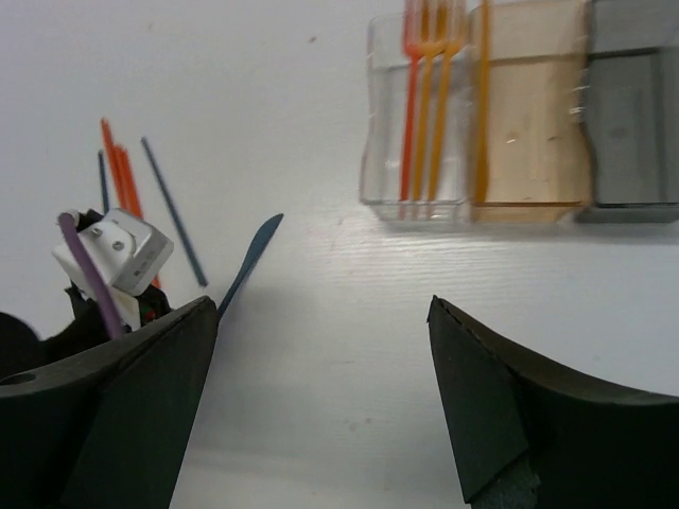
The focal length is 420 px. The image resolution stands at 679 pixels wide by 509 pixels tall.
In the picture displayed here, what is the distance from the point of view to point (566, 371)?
8.3 cm

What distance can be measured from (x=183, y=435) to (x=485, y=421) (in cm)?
8.4

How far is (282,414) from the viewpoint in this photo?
1.253 ft

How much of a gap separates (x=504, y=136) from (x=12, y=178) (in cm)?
56.8

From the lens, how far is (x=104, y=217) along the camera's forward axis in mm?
253

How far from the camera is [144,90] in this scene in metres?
0.474

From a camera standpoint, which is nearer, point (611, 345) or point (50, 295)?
point (611, 345)

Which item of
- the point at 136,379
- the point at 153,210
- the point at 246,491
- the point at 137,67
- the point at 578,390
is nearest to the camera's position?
the point at 578,390

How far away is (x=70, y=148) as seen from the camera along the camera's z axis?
490 mm

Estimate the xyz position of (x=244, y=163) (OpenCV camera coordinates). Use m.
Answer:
(-0.098, -0.100, 0.428)

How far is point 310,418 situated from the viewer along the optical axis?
1.230ft

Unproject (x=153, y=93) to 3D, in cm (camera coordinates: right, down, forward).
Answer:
(-21.3, -19.1, 47.0)

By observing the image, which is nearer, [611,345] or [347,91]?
[611,345]

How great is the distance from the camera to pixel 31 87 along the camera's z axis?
0.520 m

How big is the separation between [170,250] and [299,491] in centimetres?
24.4

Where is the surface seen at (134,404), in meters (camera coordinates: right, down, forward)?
(-0.045, 0.032, 0.091)

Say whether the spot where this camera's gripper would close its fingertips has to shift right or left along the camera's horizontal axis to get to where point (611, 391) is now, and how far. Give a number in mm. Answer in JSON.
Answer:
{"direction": "right", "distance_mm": 51}

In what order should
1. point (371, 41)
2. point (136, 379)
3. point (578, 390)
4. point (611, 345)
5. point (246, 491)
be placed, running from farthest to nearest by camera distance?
point (246, 491)
point (371, 41)
point (611, 345)
point (136, 379)
point (578, 390)

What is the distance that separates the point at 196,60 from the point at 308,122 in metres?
0.161

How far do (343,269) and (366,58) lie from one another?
0.692ft

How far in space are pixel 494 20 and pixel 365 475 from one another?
0.391 m

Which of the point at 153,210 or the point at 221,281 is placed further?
the point at 153,210

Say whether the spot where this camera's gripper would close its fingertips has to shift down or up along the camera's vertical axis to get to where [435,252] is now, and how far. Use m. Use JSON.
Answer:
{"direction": "up", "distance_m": 0.024}

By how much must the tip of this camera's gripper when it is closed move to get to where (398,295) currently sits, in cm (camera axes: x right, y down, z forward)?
(5.8, 1.4, 22.1)

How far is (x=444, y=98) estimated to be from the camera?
339 mm

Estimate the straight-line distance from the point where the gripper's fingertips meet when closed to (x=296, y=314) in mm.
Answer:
247

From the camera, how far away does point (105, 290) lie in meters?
0.235
